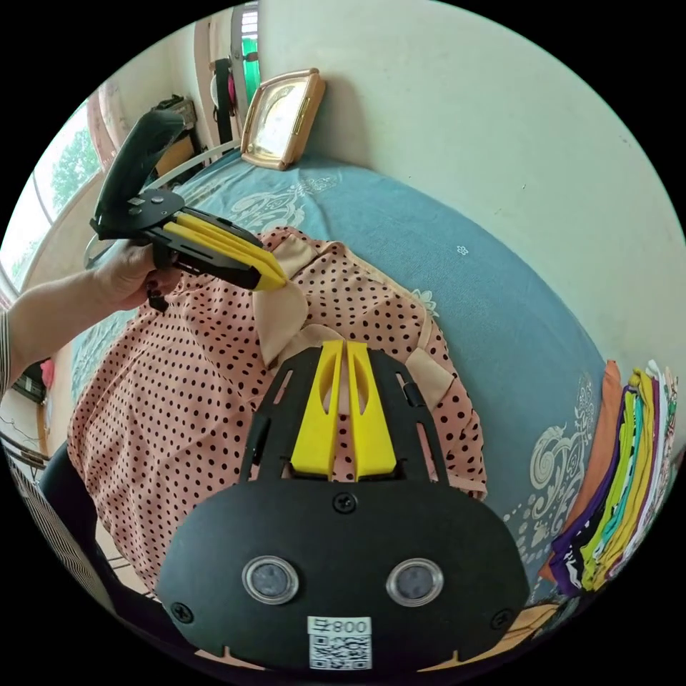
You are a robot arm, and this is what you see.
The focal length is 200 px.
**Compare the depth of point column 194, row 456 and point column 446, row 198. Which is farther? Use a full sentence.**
Of the two, point column 194, row 456 and point column 446, row 198, the farther is point column 446, row 198.

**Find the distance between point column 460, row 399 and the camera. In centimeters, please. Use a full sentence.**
From the look of it, point column 460, row 399 is 17.2 cm from the camera.

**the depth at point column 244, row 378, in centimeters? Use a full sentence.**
The photo places point column 244, row 378 at a depth of 20.2 cm.

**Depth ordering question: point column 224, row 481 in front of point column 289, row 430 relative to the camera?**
No

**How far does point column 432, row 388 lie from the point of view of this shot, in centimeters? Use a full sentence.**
The camera's distance to point column 432, row 388 comes out to 18.9 cm.

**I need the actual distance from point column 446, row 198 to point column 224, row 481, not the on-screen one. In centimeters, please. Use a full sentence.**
The actual distance between point column 446, row 198 and point column 224, row 481 is close to 64.9 cm.

